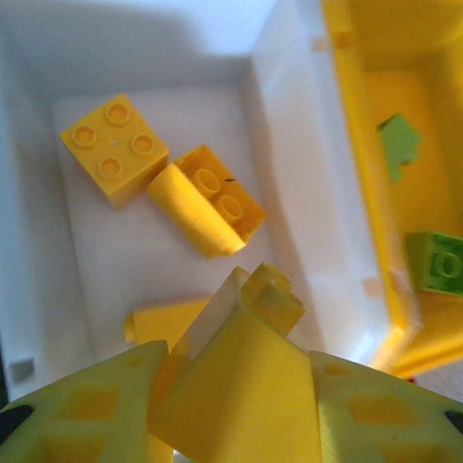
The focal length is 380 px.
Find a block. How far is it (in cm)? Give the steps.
Position in the image: (205, 202)
Edges: (171, 164), (245, 245)
Apparent size = √((245 - 171)² + (245 - 164)²) = 110 px
True size ≈ 4.7 cm
Distance from the camera = focal length · true size / apparent size = 380 · 4.7 / 110 = 16.2 cm
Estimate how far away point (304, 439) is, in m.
0.063
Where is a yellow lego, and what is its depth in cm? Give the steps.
Position in the image: (113, 144)
Edges: (90, 113), (146, 185)
Apparent size = √((146 - 90)² + (185 - 113)²) = 91 px
True size ≈ 3.8 cm
Distance from the camera = focal length · true size / apparent size = 380 · 3.8 / 91 = 15.9 cm
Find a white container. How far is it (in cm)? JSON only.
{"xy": [233, 76], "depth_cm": 19.7}
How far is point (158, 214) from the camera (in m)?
0.191
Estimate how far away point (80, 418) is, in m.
0.061
